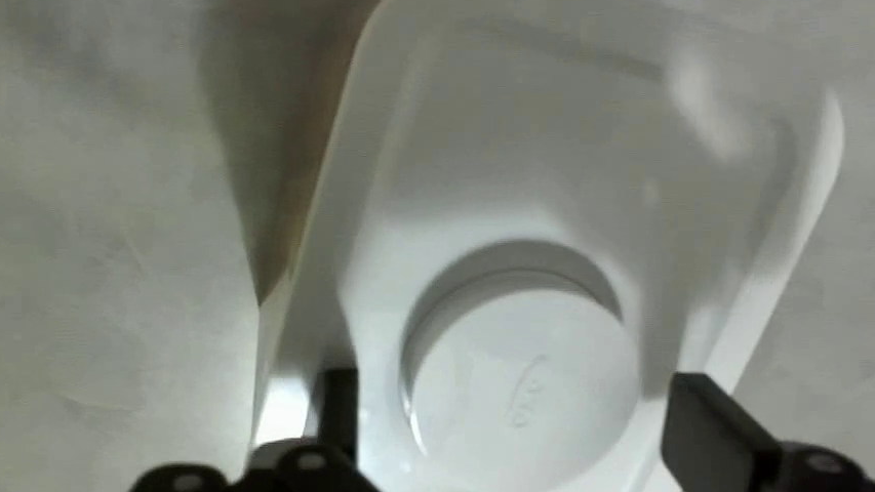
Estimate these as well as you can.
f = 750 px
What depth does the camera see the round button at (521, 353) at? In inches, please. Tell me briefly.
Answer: Seen from the camera, the round button at (521, 353) lies at a depth of 6.2 inches.
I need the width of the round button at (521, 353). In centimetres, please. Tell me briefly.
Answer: A grasp on the round button at (521, 353) requires a jaw opening of about 4.9 centimetres.
